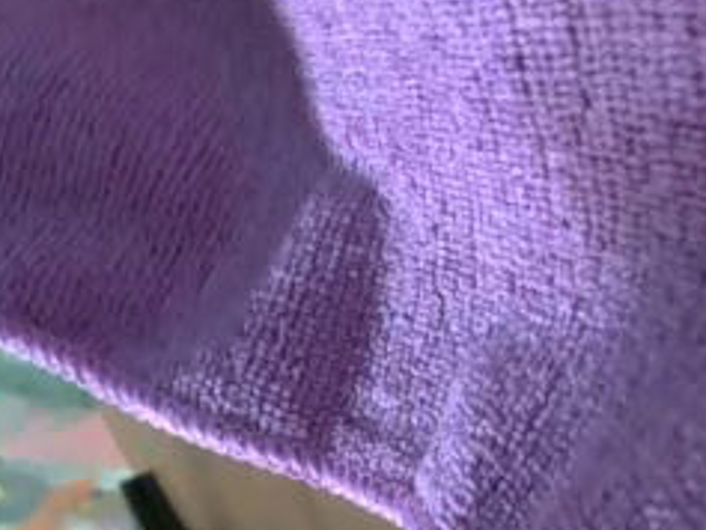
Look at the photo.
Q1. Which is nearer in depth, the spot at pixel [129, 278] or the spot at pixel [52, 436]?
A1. spot at pixel [129, 278]

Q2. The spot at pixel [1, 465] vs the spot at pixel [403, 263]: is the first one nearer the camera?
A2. no

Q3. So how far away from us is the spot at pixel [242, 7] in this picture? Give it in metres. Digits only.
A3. 0.153

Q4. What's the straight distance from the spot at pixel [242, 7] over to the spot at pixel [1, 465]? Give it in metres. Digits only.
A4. 1.232

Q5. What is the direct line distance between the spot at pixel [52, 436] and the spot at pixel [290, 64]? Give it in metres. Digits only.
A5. 1.227

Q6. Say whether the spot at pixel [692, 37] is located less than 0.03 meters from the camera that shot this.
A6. no

